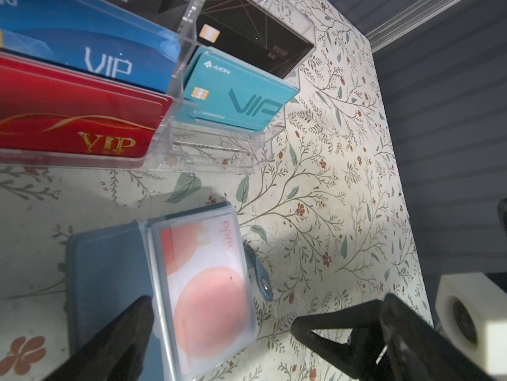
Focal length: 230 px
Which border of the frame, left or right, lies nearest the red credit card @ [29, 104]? left
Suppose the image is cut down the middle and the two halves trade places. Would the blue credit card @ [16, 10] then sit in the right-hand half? yes
